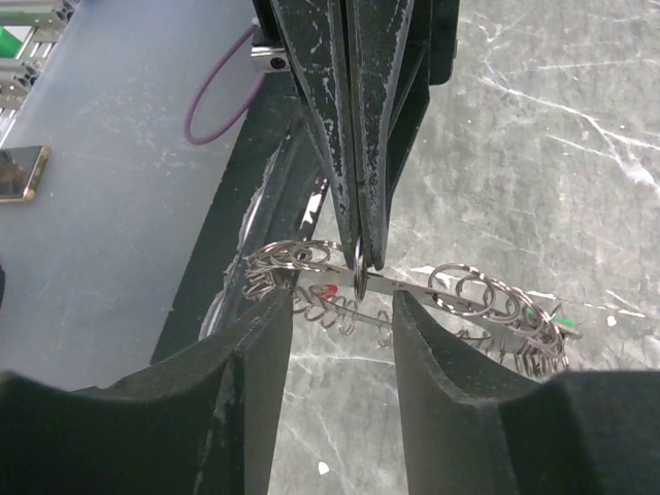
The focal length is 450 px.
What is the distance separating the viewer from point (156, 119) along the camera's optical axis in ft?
1.795

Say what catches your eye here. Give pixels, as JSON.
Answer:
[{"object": "keyring", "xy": [468, 289]}]

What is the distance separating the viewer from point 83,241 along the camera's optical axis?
0.519 meters

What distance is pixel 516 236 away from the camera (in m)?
0.357

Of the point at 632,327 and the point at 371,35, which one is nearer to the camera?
the point at 371,35

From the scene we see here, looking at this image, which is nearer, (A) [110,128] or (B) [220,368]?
(B) [220,368]

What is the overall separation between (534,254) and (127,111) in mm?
502

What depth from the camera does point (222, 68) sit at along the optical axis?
1.763 feet

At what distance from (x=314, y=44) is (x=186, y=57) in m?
0.513

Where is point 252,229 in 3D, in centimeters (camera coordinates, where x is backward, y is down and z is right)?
(-44.3, -1.8, -7.5)

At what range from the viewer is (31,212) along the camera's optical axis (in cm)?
56.7

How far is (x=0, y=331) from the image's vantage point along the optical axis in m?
0.516

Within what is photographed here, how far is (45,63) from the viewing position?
0.672m

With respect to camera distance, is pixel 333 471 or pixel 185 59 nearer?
pixel 333 471

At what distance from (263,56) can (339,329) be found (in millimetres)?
254

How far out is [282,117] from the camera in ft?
1.572

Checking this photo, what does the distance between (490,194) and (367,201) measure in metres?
0.280

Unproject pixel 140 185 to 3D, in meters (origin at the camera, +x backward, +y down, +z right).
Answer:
(-0.518, -0.071, -0.213)
